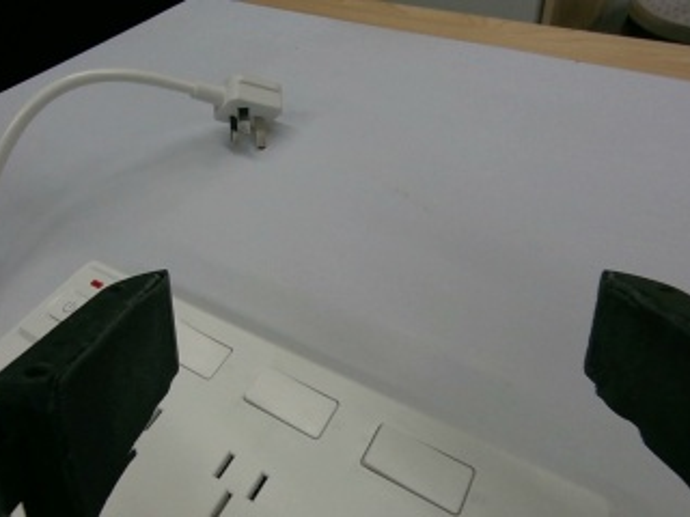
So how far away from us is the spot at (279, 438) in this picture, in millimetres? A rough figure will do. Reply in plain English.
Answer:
142 millimeters or so.
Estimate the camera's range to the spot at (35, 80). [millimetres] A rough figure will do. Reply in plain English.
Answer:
It's roughly 410 millimeters from the lens.
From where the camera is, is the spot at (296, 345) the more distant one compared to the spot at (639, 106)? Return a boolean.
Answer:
False
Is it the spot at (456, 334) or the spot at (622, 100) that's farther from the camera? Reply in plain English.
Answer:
Looks like the spot at (622, 100).
